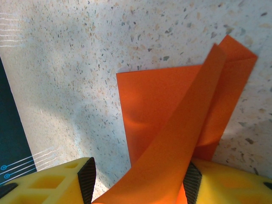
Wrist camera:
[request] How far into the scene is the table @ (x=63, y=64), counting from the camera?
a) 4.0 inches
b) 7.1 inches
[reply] b)
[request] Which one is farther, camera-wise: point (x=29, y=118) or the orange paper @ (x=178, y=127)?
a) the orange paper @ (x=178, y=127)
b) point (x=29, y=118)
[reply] b)
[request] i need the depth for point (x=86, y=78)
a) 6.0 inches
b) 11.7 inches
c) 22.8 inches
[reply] a)
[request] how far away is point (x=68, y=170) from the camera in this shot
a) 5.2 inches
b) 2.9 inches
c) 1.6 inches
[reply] b)
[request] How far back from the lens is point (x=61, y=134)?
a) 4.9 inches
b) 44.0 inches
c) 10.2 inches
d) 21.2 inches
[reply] c)
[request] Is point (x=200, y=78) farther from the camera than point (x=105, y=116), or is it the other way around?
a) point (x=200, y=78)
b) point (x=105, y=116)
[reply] b)
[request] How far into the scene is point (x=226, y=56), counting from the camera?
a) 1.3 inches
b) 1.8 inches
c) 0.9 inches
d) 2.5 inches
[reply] d)
